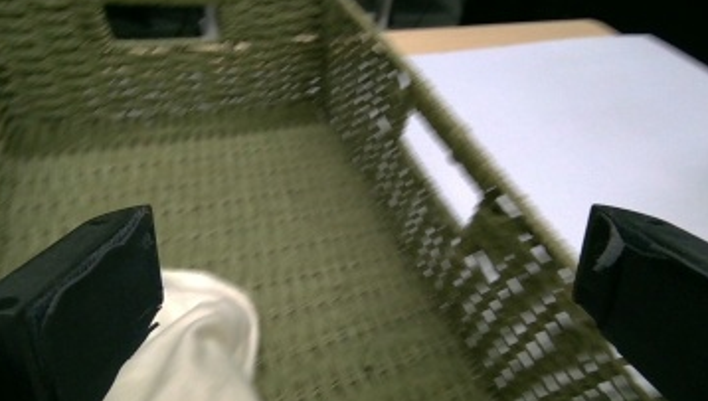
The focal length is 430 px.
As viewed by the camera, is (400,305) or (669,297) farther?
(400,305)

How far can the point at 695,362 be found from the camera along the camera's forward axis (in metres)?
0.067

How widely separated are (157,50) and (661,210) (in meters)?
0.457

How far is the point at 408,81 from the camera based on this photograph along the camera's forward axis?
0.842ft

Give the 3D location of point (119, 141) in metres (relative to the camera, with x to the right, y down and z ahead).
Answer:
(-0.188, -0.048, 0.338)

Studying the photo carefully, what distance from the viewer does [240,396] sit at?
0.542 ft

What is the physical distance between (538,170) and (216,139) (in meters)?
0.293

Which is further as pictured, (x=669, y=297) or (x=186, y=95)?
(x=186, y=95)

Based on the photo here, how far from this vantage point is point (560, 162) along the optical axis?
42.4 centimetres

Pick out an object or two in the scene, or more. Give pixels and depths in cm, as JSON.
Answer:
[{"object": "basket", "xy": [216, 85], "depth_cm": 36.9}, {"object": "cloth", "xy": [190, 370], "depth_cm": 16.9}]

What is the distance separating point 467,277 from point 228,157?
0.692 feet

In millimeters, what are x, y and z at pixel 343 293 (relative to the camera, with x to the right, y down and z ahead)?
(-7, 60, 277)

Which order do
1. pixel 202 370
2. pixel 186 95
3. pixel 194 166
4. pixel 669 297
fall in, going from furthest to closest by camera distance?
pixel 186 95, pixel 194 166, pixel 202 370, pixel 669 297

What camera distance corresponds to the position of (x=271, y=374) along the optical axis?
23.3 cm

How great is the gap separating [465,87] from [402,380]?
1.157ft

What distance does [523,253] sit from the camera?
19.6cm

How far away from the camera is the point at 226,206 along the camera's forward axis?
30.9cm

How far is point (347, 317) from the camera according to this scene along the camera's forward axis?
10.45 inches
